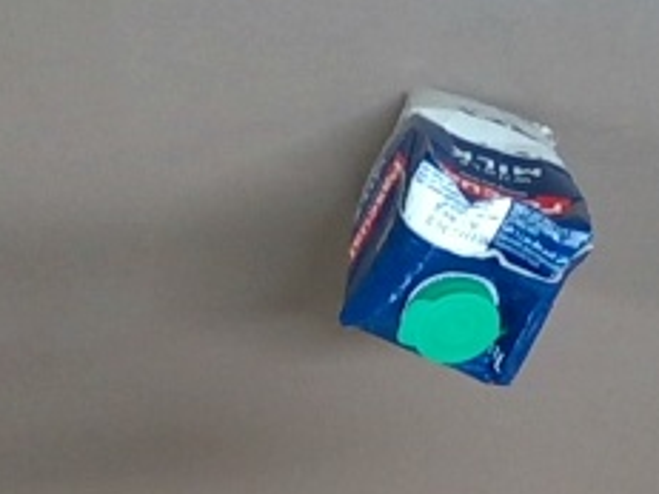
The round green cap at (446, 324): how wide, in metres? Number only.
0.032
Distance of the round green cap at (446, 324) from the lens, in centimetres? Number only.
37.4
